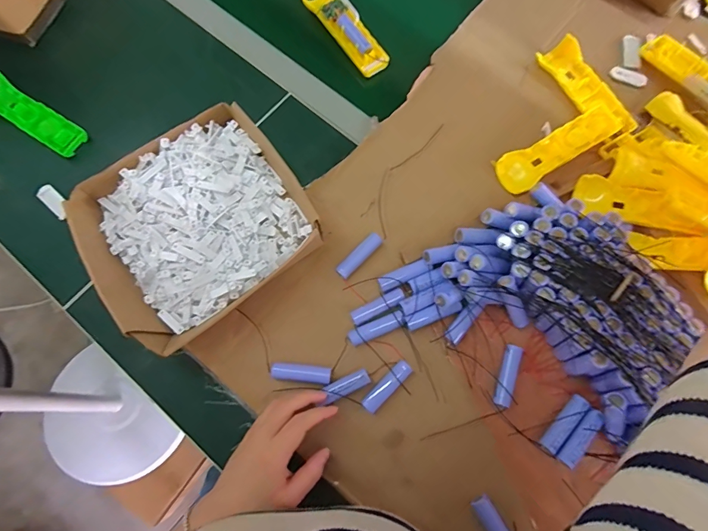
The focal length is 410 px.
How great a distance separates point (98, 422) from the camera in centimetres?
103.9

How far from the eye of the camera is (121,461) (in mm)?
1038

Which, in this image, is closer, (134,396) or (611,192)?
(611,192)

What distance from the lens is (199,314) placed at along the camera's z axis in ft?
1.544

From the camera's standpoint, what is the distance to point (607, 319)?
39.5 centimetres

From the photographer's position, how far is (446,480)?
1.382ft

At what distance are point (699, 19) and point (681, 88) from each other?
0.519 ft

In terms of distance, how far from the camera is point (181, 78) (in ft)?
2.260

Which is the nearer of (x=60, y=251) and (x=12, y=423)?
(x=60, y=251)

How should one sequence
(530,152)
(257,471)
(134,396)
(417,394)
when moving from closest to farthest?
(257,471), (417,394), (530,152), (134,396)

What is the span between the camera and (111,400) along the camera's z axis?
104.2 cm

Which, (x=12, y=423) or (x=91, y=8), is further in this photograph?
(x=12, y=423)

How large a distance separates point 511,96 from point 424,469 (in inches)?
19.35

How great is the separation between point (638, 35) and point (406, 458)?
0.660 m

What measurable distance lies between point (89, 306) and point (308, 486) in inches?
13.43

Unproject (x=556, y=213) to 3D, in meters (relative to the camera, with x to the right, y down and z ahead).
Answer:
(0.219, -0.056, 0.432)

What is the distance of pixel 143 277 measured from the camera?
1.552 ft

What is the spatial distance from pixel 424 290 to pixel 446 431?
15.3 cm

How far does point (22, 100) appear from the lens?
1.854 feet

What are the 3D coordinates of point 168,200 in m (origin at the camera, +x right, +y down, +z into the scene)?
(-0.211, -0.074, 0.481)

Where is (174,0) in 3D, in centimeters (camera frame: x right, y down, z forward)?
(-28.5, -42.2, 67.1)

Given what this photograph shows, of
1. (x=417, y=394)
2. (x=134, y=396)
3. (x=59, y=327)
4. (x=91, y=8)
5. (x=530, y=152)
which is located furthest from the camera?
(x=59, y=327)

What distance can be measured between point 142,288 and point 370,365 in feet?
0.897
